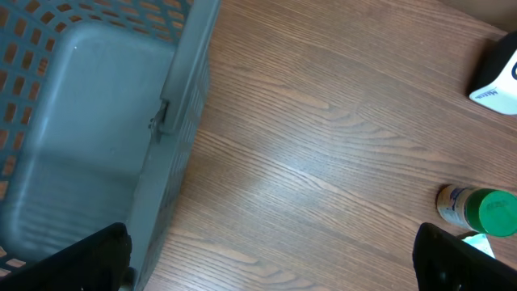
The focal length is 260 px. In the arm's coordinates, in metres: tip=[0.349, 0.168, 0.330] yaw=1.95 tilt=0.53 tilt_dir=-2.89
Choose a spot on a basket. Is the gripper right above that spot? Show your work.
Basket: at (105, 73)
Going straight down, the gripper lands at: (243, 180)
Error right in the image: about -0.219 m
Error up in the image: about 0.164 m
Image right, in the arm's axes = (cos(yaw), sin(yaw)) = (cos(1.95), sin(1.95)) = (-0.370, 0.929)
Image up, in the arm's axes = (-sin(yaw), cos(yaw)) = (-0.929, -0.370)
Move = error right * image right + error up * image up = -0.219 * (-0.370, 0.929) + 0.164 * (-0.929, -0.370) = (-0.071, -0.264) m
Goal = tip + move = (0.349, 0.168) + (-0.071, -0.264) = (0.278, -0.096) m
Length of the move = sqrt((-0.071)^2 + (-0.264)^2) = 0.273 m
Lined up (within 0.02 m)? 0.273 >= 0.02, so no
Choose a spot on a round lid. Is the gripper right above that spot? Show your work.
Round lid: at (493, 205)
Going straight down, the gripper lands at: (243, 180)
Error right in the image: about 0.349 m
Error up in the image: about -0.028 m
Image right, in the arm's axes = (cos(yaw), sin(yaw)) = (cos(1.95), sin(1.95)) = (-0.370, 0.929)
Image up, in the arm's axes = (-sin(yaw), cos(yaw)) = (-0.929, -0.370)
Move = error right * image right + error up * image up = 0.349 * (-0.370, 0.929) + (-0.028) * (-0.929, -0.370) = (-0.103, 0.335) m
Goal = tip + move = (0.349, 0.168) + (-0.103, 0.335) = (0.246, 0.503) m
Length of the move = sqrt((-0.103)^2 + 0.335^2) = 0.350 m
Lined up (within 0.02 m)? 0.350 >= 0.02, so no
